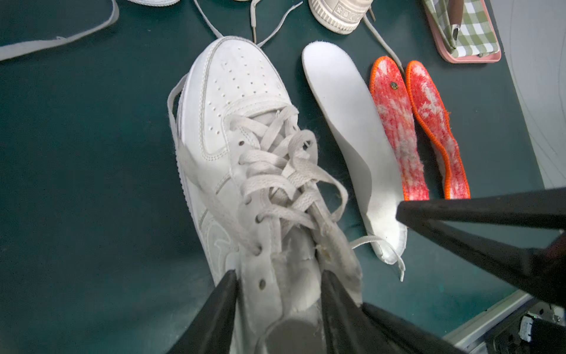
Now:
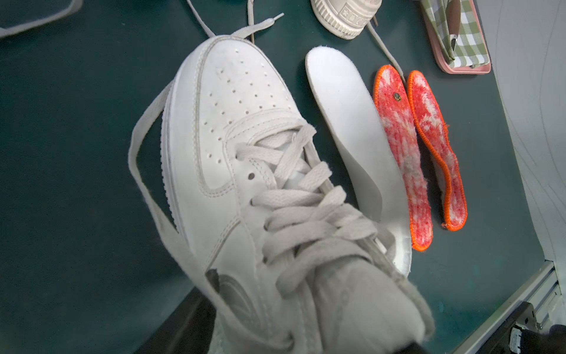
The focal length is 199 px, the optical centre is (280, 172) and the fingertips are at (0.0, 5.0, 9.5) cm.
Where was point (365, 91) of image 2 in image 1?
[361, 80]
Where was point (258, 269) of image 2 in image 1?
[240, 208]
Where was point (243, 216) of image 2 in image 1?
[232, 173]
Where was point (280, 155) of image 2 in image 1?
[265, 129]
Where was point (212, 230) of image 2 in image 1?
[208, 184]
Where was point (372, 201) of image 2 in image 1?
[364, 180]
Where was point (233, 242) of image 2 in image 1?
[224, 193]
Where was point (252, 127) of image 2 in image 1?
[246, 107]
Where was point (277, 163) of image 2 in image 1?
[263, 135]
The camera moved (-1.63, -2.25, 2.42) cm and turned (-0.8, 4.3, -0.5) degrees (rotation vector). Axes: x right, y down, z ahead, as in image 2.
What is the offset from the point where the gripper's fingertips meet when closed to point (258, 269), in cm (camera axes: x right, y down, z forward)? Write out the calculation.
In image 1: (240, 208)
Lens distortion: small
Corrected for the turn = (240, 208) rotated by (0.8, -4.3, 0.5) degrees = (224, 205)
Disparity in y = 205 - 269 = -64 px
Pixels from centre = 205 - 172 = 33 px
Depth = (focal length * move down - pixels from centre * move ahead) / disparity = (199 * (-2.25) - 33 * 2.42) / (-64) = (-447.75 - 79.86) / (-64) = -527.61 / (-64) = 8.2 cm
Right of the camera ≈ -0.9 cm
Down from the camera ≈ 3.8 cm
From the fingertips = (right, down, depth) - fingertips = (-0.9, 3.8, 8.2) - (0.0, 5.0, 9.5) = (-0.9, -1.2, -1.3) cm
If I closed now, would that point be between the fingertips? maybe
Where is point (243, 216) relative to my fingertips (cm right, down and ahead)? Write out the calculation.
In image 1: (232, 173)
Lens distortion: small
Corrected for the turn = (232, 173) rotated by (0.8, -4.3, 0.5) degrees = (216, 170)
Disparity in y = 170 - 216 = -46 px
Pixels from centre = 170 - 172 = -2 px
Depth = (focal length * move down - pixels from centre * move ahead) / disparity = (199 * (-2.25) - (-2) * 2.42) / (-46) = (-447.75 - (-4.84)) / (-46) = -442.91 / (-46) = 9.6 cm
Right of the camera = (x - centre x) * depth / focal length = (243 - 280) * 9.6 / 199 = -1.8 cm
Down from the camera = (y - centre y) * depth / focal length = (216 - 172) * 9.6 / 199 = 2.1 cm
From the fingertips = (right, down, depth) - fingertips = (-1.8, 2.1, 9.6) - (0.0, 5.0, 9.5) = (-1.8, -2.9, 0.1) cm
If I closed now, would that point be between the fingertips? no
